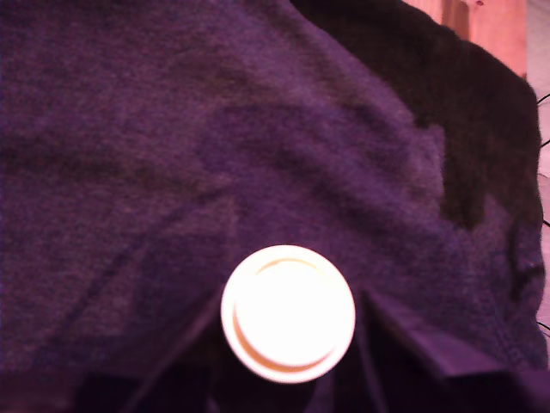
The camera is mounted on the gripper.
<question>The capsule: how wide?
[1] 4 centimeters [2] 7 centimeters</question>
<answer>1</answer>
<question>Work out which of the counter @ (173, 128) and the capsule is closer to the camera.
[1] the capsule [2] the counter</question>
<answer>1</answer>
